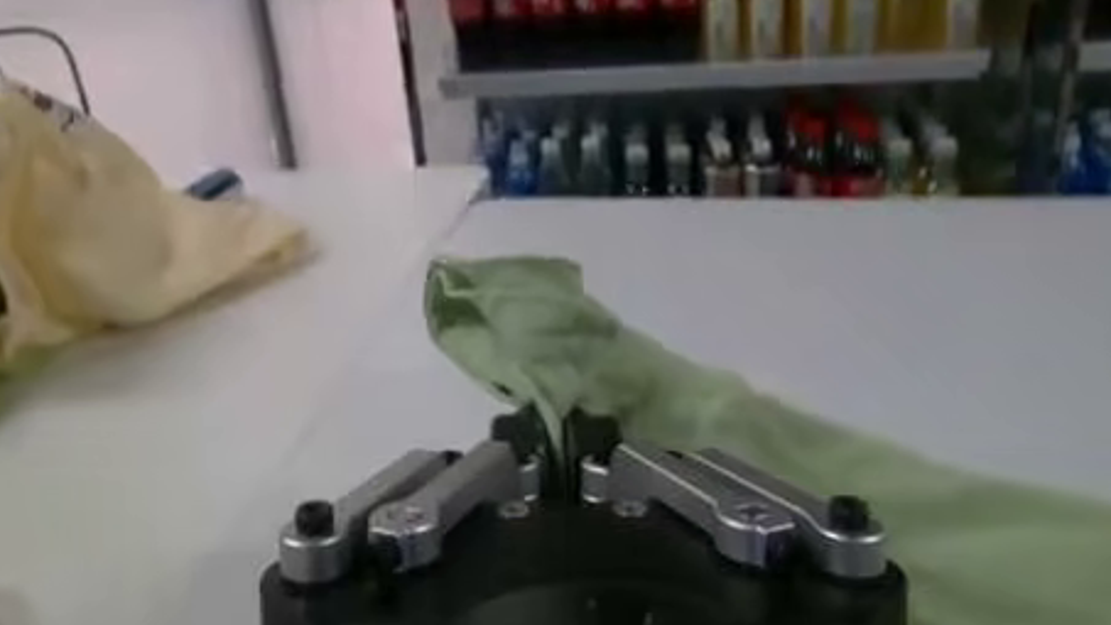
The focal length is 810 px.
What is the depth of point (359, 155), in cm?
219.4
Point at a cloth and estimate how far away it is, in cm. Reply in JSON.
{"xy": [6, 167], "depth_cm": 47.1}
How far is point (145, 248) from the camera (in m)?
0.52
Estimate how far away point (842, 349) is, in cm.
41.8
